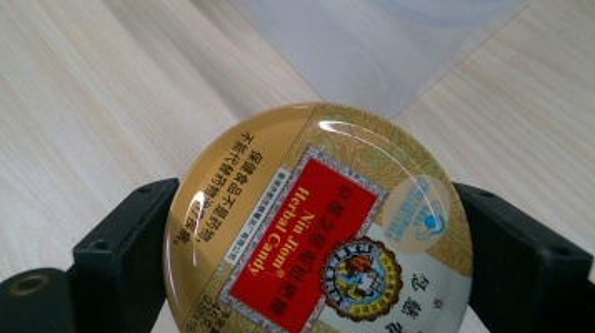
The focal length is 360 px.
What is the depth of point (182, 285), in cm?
7.6
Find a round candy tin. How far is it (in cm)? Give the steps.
Location: (319, 257)
Opposite edges: (165, 237), (469, 237)
Span in the image = 469 - 165 = 304 px
Actual span ≈ 6.6 cm
Distance = focal length · actual span / span in the image = 360 · 6.6 / 304 = 7.8 cm
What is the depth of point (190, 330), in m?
0.074
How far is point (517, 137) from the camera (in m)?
0.210
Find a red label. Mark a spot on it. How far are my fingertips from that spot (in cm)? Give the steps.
Where the fingertips would meet: pixel (301, 194), depth ≈ 11.2 cm
Red label: pixel (325, 207), depth ≈ 7.8 cm
Forward = object depth - fingertip depth = 7.8 - 11.2 = -3.4 cm
Right of the fingertips ≈ 0.3 cm
Down from the fingertips ≈ 0.1 cm
Total distance = √(forward² + right² + down²) = √((-3.4)² + 0.3² + 0.1²) = 3.4 cm
